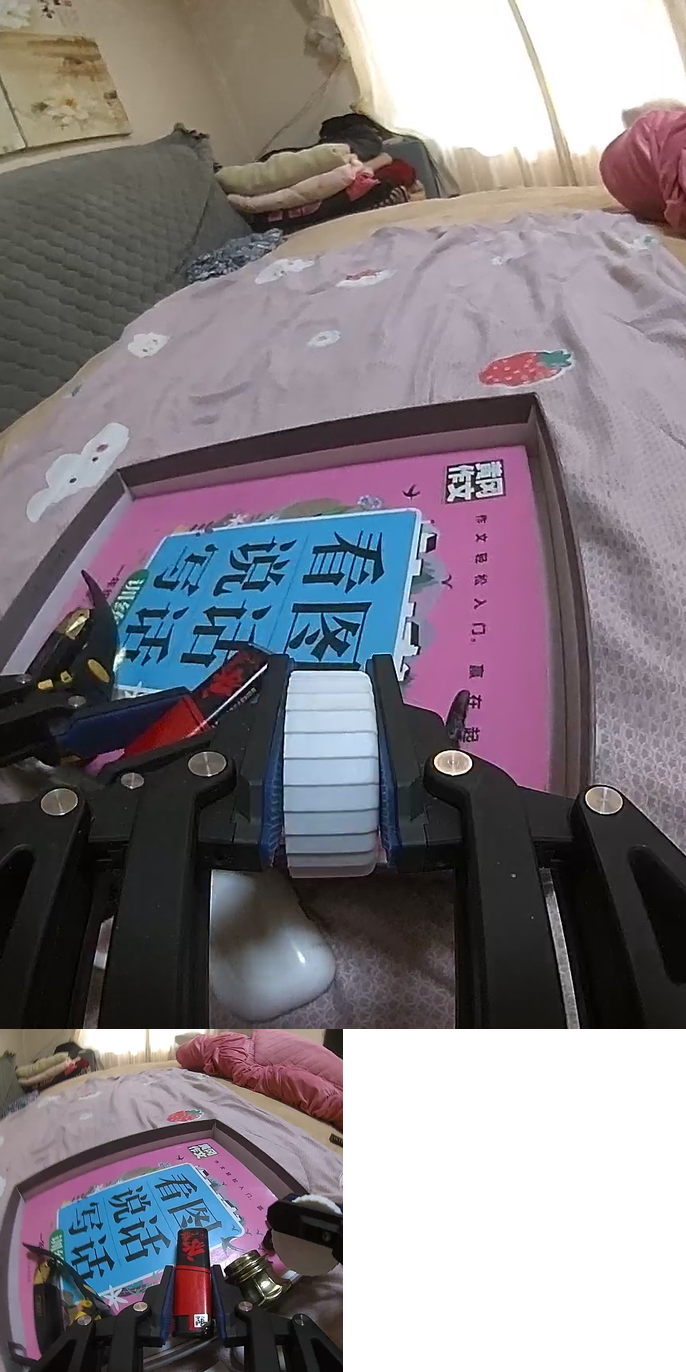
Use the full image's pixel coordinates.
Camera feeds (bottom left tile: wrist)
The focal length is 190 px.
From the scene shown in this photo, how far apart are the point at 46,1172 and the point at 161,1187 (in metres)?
0.155

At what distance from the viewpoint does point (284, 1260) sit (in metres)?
0.098

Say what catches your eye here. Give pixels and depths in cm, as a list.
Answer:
- tray [256,1154]: 19.9 cm
- book [141,1205]: 18.0 cm
- bed [105,1102]: 43.0 cm

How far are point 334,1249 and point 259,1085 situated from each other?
0.735m

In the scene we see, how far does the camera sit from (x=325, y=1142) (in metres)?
0.329

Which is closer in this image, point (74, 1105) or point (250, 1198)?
point (250, 1198)

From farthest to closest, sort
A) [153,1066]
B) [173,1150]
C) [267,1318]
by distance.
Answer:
[153,1066] → [173,1150] → [267,1318]

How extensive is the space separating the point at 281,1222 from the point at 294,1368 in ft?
0.250

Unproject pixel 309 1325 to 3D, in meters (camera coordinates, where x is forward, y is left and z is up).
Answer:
(0.048, -0.057, -0.051)

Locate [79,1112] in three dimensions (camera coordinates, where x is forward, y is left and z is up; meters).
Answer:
(0.405, 0.245, 0.235)

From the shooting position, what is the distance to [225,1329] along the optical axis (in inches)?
2.41

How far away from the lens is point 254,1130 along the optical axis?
11.99 inches

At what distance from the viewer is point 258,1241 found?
0.473 ft

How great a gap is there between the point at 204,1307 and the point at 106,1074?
131.0 centimetres

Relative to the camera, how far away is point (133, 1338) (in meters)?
0.056

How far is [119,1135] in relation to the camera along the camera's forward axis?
297 mm

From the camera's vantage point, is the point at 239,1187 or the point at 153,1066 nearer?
the point at 239,1187

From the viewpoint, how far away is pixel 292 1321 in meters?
0.054
